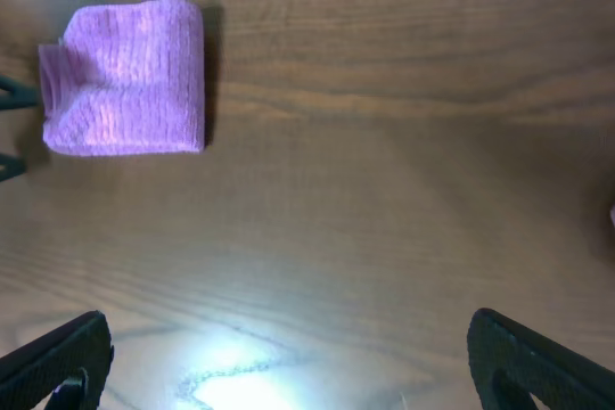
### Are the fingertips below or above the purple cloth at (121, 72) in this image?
Below.

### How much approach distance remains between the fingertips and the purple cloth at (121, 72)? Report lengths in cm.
Roughly 24.9 cm.

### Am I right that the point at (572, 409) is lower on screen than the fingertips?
Yes.

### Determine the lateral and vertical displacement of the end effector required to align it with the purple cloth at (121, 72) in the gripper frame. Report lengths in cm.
Left 13.6 cm, up 4.4 cm.

